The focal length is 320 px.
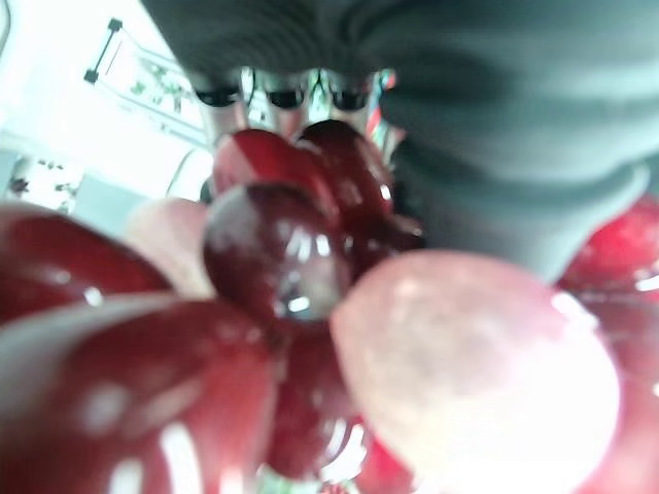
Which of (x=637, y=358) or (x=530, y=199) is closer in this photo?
(x=530, y=199)

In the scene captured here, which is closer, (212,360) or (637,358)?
(212,360)

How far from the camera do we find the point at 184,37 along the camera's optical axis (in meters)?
0.085

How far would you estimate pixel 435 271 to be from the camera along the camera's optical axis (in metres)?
0.078

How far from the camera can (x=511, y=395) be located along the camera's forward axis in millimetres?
69

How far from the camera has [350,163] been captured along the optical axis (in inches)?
4.09

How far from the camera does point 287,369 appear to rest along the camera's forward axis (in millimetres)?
77

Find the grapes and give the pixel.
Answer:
(268, 340)

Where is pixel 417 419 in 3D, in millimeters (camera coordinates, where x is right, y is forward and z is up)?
(19, 74, -35)

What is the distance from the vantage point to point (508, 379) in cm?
6.9

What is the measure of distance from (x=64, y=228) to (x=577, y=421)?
13.2cm

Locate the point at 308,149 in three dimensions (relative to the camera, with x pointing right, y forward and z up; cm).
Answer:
(-0.9, 10.2, 3.7)

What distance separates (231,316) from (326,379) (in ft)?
0.084

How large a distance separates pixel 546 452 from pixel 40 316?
11.7 centimetres

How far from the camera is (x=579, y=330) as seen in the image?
2.88 inches

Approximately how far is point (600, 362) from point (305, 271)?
0.071 metres

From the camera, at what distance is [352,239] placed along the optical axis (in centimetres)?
9.3
